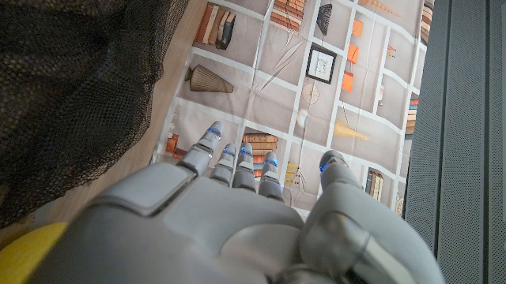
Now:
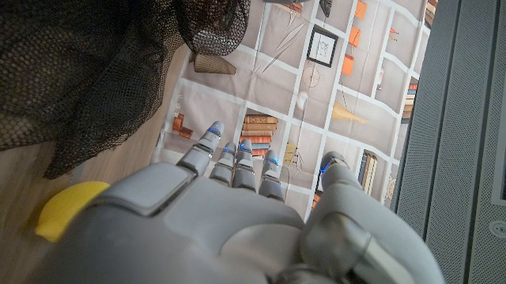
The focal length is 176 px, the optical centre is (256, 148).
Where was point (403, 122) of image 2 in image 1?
[407, 138]
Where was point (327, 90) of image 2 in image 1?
[328, 107]
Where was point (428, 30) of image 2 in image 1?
[425, 47]
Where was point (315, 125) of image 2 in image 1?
[316, 143]
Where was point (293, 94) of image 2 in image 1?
[293, 111]
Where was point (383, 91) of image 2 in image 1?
[385, 107]
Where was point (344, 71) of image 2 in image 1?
[344, 87]
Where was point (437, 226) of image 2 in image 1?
[448, 245]
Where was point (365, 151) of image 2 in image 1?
[370, 169]
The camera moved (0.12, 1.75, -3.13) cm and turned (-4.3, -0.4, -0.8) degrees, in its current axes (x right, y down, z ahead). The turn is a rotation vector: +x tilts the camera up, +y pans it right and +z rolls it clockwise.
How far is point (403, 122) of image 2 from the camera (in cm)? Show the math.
In image 1: (407, 138)
Lens distortion: small
Without the rotation = (407, 138) rotated by (4.3, 0.4, 0.8) degrees = (410, 127)
Parallax in x = 410 - 403 = 7 px, too small to triangulate
Depth ≈ 69.6 cm
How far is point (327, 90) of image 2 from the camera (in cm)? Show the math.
In image 1: (328, 107)
Lens distortion: small
Without the rotation = (328, 107) rotated by (4.3, 0.4, 0.8) degrees = (332, 94)
Parallax in x = 332 - 327 = 5 px, too small to triangulate
Depth ≈ 61.1 cm
